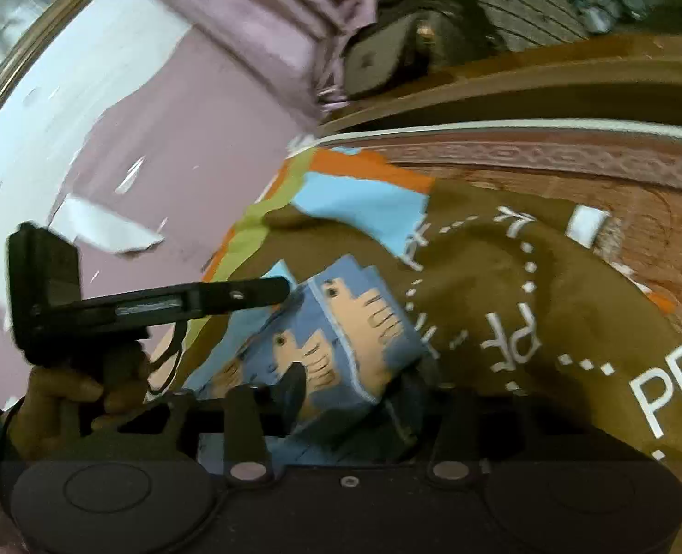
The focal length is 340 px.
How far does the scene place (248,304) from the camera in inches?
7.57

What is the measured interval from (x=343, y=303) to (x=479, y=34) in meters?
0.316

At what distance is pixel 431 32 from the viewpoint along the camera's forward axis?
0.293 m

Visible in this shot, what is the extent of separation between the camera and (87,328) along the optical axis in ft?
0.443

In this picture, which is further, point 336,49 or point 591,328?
point 336,49

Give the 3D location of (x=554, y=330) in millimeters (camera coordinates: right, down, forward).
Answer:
(77, 19, 107)

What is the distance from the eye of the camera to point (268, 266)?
33.1cm

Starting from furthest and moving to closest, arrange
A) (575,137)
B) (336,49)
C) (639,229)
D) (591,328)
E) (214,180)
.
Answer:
(214,180), (336,49), (575,137), (639,229), (591,328)

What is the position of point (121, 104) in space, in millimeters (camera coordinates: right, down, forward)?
(-365, -287, 434)

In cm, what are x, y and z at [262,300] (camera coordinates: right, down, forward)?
(-4.6, 1.4, 19.9)

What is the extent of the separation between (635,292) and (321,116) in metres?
0.566

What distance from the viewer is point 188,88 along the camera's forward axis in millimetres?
480

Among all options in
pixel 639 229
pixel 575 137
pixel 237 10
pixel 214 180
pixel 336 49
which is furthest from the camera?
pixel 214 180

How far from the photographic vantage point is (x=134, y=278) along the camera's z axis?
51.5 centimetres

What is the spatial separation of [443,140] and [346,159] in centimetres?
9.4

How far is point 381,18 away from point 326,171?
29.3 centimetres

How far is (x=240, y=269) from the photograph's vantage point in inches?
14.94

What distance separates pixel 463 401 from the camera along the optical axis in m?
0.080

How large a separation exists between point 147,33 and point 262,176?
0.357 metres

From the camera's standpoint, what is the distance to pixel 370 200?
0.233 metres

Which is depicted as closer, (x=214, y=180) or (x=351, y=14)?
(x=351, y=14)

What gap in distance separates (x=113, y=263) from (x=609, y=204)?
0.634m

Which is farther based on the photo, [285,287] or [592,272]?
[285,287]
